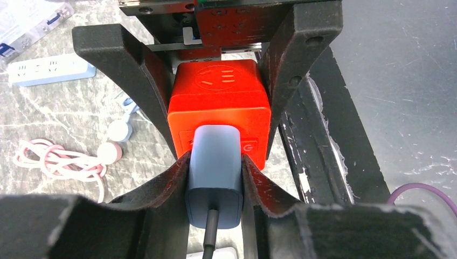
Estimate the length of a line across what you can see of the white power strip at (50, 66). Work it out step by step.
True span ≈ 4.8 cm
Endpoints: (49, 57), (53, 82)
Span in the image = √((53 - 49)² + (82 - 57)²) = 25 px
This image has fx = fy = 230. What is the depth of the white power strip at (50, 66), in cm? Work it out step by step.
Distance = focal length · true span / span in the image = 230 · 4.8 / 25 = 44.2 cm
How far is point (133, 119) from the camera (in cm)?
42.9
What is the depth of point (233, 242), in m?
0.362
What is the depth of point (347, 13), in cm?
40.0
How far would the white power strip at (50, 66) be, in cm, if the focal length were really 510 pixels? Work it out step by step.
Distance = focal length · true span / span in the image = 510 · 4.8 / 25 = 97.9 cm
